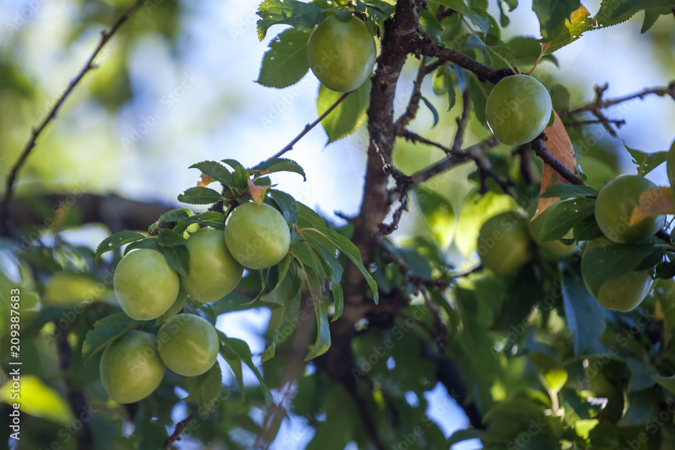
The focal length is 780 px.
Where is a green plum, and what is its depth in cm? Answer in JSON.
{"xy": [341, 53], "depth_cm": 38.0}
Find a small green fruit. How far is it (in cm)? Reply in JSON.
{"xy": [131, 367], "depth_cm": 39.7}
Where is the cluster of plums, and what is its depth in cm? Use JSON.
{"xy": [202, 285], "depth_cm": 36.6}
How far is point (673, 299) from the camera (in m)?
0.53
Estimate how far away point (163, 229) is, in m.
0.37
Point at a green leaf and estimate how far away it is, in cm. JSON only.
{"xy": [582, 315], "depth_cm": 48.1}
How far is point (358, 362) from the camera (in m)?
0.61
